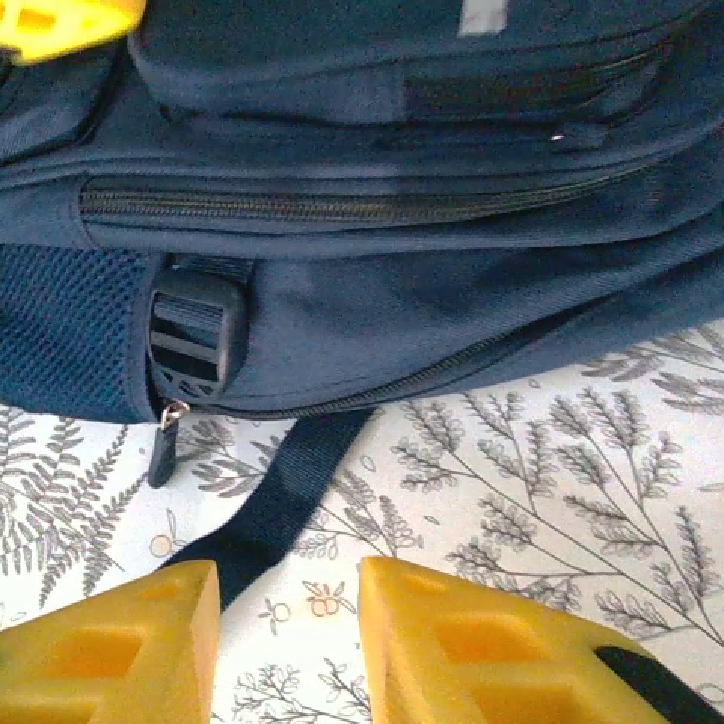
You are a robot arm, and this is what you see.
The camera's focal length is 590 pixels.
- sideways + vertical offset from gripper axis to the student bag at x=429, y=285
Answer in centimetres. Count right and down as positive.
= 4.1, -2.0
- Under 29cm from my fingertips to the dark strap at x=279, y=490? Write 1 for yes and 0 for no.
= 1
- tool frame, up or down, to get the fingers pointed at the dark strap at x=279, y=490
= down
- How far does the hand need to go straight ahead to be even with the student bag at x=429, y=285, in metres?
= 0.091
